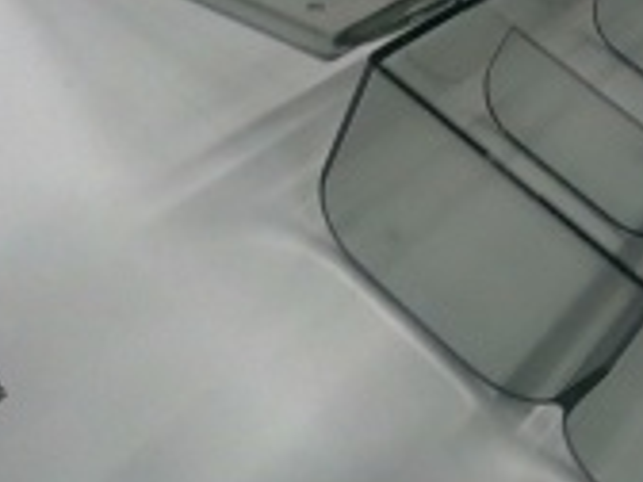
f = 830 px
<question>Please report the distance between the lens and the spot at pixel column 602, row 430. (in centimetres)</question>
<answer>Roughly 14.5 cm.</answer>
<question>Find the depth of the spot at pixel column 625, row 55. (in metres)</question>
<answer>Roughly 0.237 m.</answer>
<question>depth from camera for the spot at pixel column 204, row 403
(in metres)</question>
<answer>Roughly 0.142 m.</answer>
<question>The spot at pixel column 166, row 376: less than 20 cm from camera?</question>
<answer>Yes.</answer>
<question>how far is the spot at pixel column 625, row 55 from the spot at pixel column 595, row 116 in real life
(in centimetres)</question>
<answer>Roughly 3.3 cm.</answer>
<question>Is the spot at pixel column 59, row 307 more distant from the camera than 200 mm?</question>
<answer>No.</answer>
